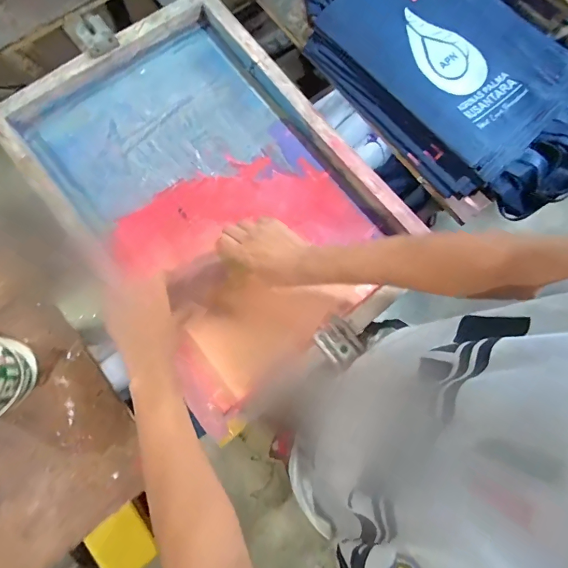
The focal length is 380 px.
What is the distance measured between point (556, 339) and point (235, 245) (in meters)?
0.355

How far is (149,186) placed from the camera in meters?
0.646

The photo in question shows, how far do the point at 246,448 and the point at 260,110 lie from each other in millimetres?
1228

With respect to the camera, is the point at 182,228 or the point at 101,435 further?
the point at 182,228

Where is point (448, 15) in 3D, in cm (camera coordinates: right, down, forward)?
(30.3, -49.8, 68.9)

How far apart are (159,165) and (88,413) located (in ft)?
1.347

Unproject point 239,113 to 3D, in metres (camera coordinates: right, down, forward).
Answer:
(-0.080, -0.308, 0.677)

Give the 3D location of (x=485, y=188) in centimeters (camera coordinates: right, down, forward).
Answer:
(34.9, -16.6, 65.5)

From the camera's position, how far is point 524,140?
664mm

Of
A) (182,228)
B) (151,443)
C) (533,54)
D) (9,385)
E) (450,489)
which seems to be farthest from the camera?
(533,54)

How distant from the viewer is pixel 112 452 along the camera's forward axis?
22.24 inches

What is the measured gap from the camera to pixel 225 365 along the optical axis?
59.6 centimetres

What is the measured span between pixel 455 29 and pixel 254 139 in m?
0.431

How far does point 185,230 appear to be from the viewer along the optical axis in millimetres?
630

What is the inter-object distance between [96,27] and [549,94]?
32.69 inches

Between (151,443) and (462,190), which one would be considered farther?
(462,190)

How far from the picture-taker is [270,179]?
660 mm

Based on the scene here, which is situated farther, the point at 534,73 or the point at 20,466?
the point at 534,73

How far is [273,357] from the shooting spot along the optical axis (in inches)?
23.85

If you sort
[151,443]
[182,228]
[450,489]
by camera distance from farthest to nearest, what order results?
[182,228]
[151,443]
[450,489]

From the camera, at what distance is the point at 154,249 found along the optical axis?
62.7 cm

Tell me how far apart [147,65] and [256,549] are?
137.6 cm

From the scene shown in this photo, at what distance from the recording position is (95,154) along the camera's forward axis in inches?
25.66
